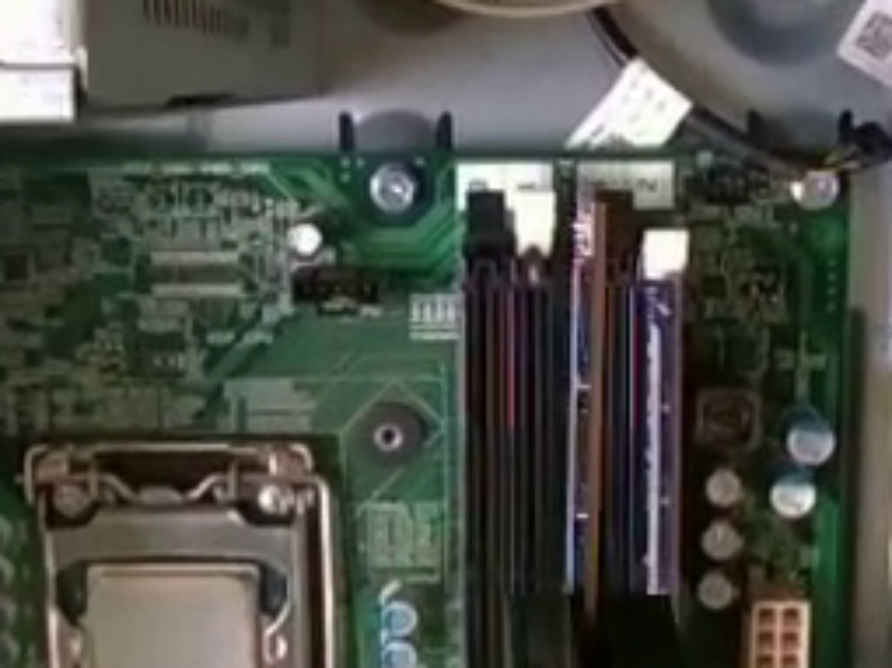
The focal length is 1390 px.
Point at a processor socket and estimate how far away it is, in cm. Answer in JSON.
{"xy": [187, 554], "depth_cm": 24.1}
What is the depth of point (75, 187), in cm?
23.8
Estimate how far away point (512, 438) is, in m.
0.238
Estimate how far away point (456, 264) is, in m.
0.240
